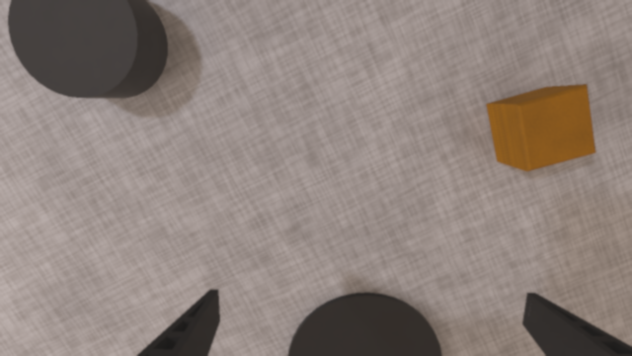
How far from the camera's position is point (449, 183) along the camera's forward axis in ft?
0.695

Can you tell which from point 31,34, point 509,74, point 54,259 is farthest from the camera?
point 54,259

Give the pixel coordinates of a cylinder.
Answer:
(89, 45)

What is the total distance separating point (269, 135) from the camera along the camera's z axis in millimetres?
206

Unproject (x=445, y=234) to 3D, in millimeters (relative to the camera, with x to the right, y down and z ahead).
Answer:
(77, 34, 218)

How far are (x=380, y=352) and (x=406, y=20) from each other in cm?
19.4

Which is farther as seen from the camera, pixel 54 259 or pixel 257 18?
pixel 54 259

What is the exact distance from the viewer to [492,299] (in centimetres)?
22.7

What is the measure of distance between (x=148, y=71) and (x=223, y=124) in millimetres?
45

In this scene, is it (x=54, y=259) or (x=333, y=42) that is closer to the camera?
(x=333, y=42)

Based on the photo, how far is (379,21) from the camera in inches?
7.64

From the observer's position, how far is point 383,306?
22.3 cm

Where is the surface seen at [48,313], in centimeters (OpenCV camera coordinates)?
(-16.5, 8.4, 22.8)

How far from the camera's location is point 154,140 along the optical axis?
20.7cm

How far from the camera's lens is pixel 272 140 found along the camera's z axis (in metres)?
0.207

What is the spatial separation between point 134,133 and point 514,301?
245 millimetres

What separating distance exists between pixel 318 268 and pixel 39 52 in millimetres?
176

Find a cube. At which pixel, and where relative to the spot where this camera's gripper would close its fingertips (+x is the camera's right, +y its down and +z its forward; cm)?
(542, 127), offset (8.6, -6.9, 4.3)

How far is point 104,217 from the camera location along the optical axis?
21.6 cm
